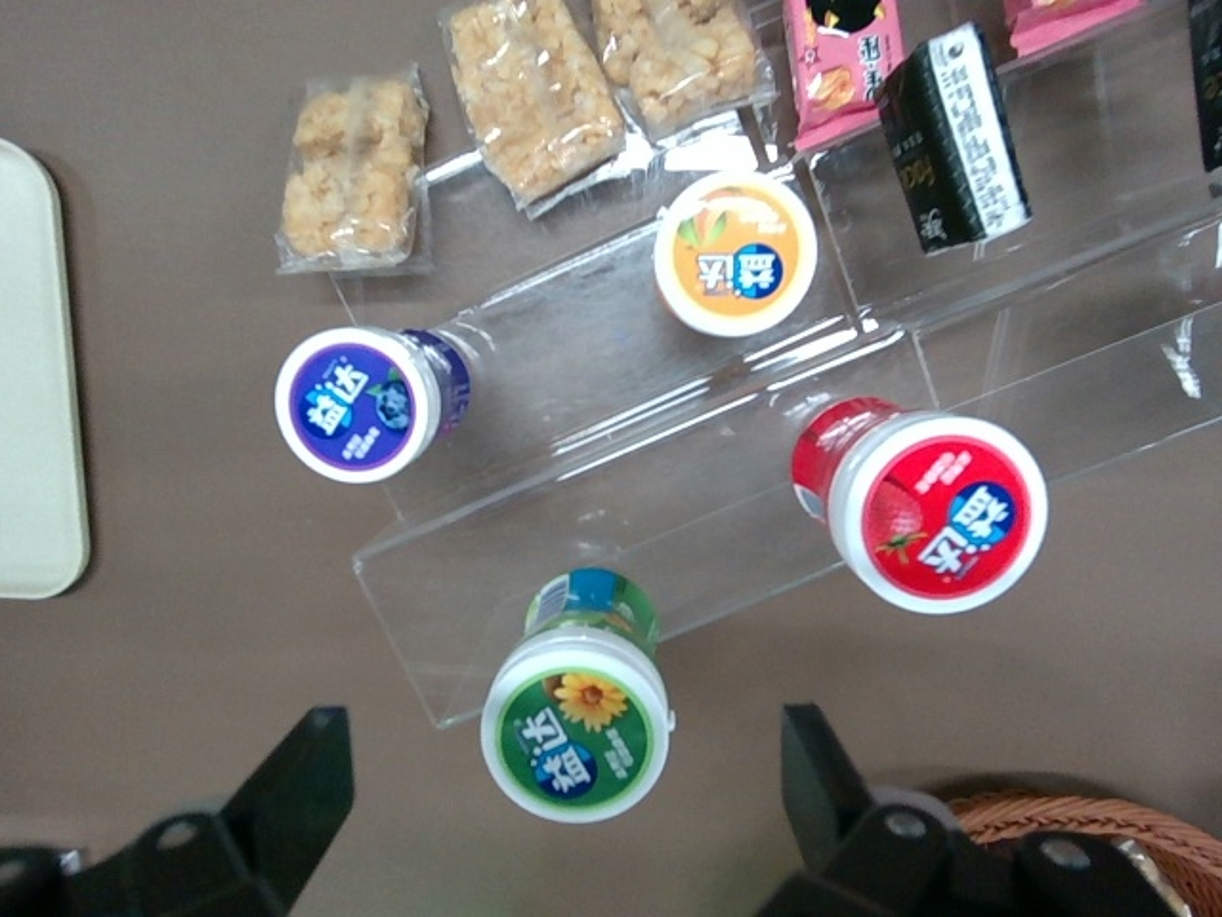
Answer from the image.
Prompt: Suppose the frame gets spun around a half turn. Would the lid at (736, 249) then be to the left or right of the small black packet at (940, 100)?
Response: right

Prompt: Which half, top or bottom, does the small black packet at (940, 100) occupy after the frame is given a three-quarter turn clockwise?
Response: top

